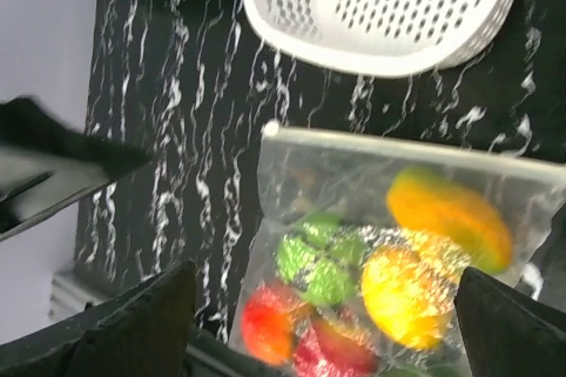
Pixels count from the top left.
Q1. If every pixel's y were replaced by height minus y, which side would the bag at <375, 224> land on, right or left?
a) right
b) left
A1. a)

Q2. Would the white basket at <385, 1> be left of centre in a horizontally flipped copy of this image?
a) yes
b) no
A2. a)

